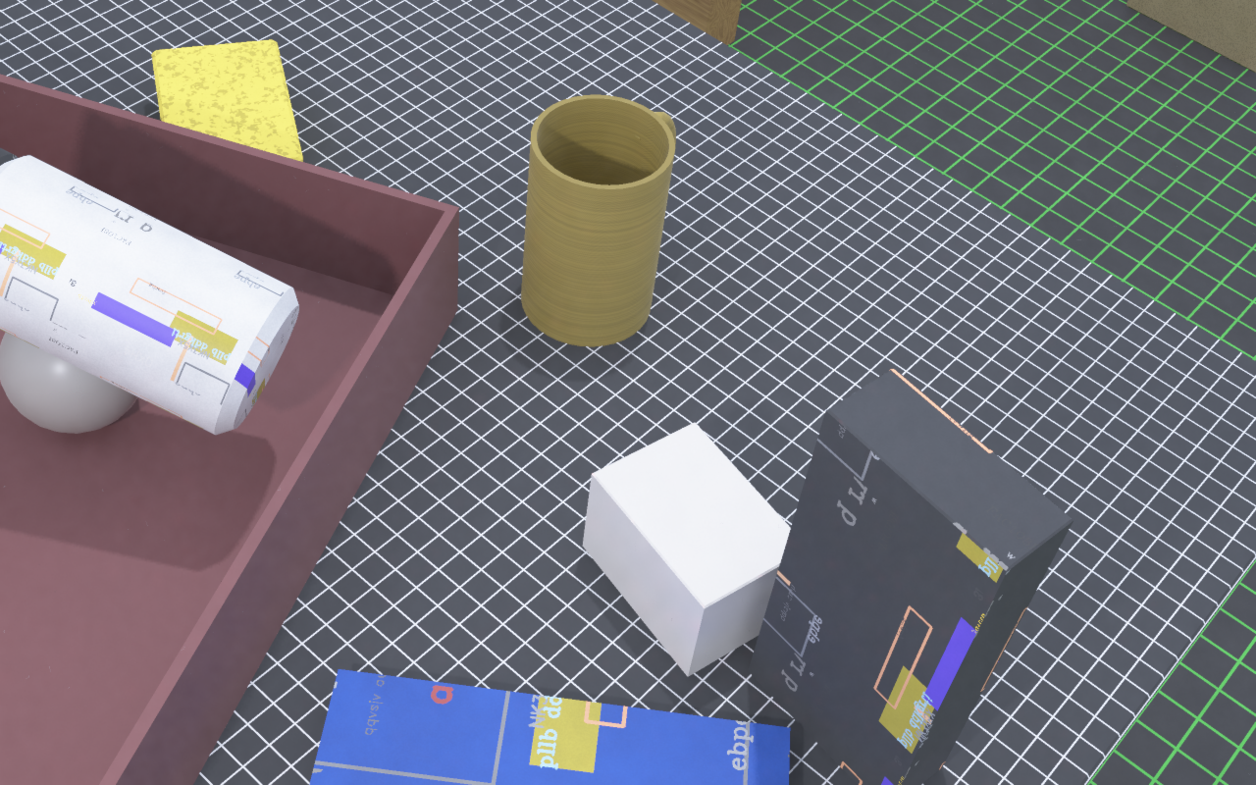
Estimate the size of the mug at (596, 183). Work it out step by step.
Actual size ≈ 13.1 cm
Edges: (571, 343), (610, 95)
Size in pixels = √((610 - 571)² + (343 - 95)²) = 251 px
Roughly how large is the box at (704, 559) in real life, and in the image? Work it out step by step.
Actual size ≈ 9.9 cm
Edges: (623, 458), (760, 628)
Size in pixels = √((760 - 623)² + (628 - 458)²) = 218 px
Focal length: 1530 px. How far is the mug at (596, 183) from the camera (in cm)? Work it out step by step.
Depth = focal length · actual size / size in pixels = 1530 · 13.1 / 251 = 79.9 cm
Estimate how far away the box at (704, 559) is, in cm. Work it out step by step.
Depth = focal length · actual size / size in pixels = 1530 · 9.9 / 218 = 69.5 cm
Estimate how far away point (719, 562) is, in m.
0.665
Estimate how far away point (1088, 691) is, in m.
0.708
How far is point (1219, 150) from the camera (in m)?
2.273
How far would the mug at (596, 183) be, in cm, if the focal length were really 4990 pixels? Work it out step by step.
Depth = focal length · actual size / size in pixels = 4990 · 13.1 / 251 = 260.4 cm
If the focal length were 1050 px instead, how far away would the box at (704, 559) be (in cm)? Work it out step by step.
Depth = focal length · actual size / size in pixels = 1050 · 9.9 / 218 = 47.7 cm
